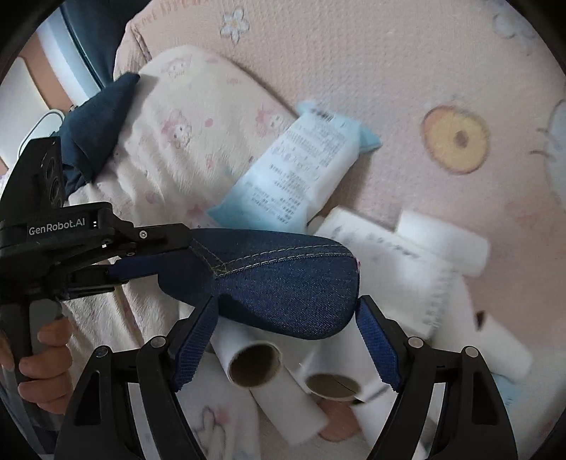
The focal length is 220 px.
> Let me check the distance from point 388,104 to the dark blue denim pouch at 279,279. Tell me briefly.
approx 17.4 cm
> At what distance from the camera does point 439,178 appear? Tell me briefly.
That's 17.2 cm.
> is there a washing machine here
no
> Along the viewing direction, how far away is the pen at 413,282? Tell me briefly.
I don't see any pen in this image.
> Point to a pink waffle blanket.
389,70
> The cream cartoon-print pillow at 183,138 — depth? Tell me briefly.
It's about 21.3 cm away.
